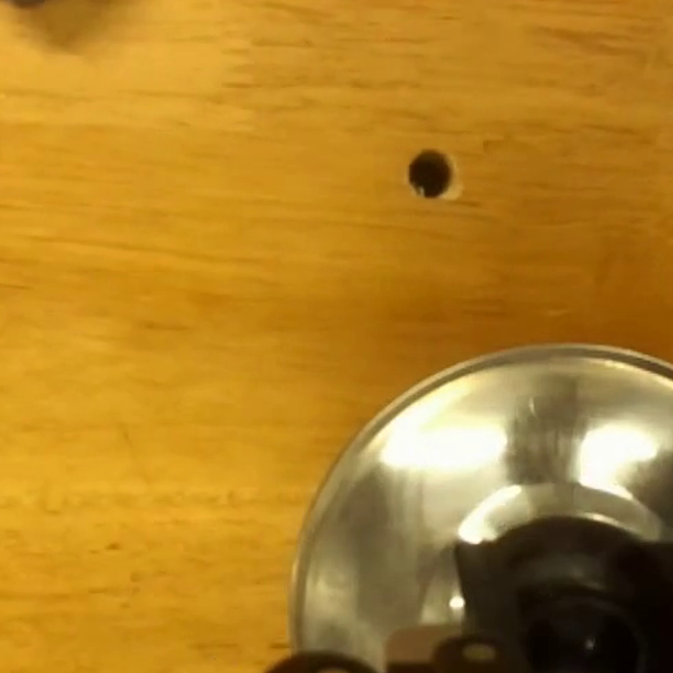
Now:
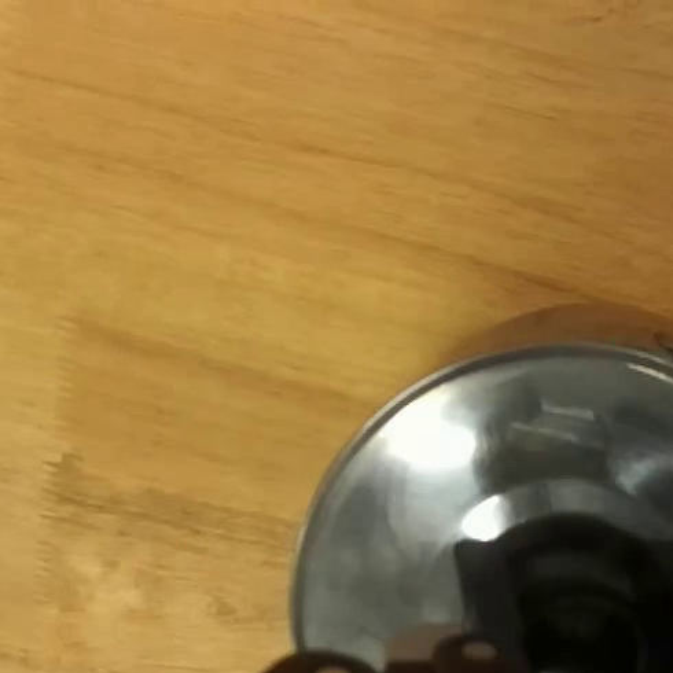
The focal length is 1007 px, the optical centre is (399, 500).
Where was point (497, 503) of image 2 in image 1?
moved
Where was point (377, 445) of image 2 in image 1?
moved
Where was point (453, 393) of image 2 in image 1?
moved
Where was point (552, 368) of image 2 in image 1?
moved
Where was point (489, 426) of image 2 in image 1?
moved
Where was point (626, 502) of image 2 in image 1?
moved
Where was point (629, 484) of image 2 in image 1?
moved
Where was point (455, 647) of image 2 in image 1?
on the gripper
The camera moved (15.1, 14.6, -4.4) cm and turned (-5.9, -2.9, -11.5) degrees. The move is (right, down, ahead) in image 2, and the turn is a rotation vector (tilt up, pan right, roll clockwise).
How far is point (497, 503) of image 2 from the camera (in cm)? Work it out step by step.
In image 1: it moved, so can't triangulate
Estimated depth ≈ 17.6 cm
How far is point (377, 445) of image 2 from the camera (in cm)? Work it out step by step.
In image 1: it moved, so can't triangulate
Estimated depth ≈ 18.0 cm
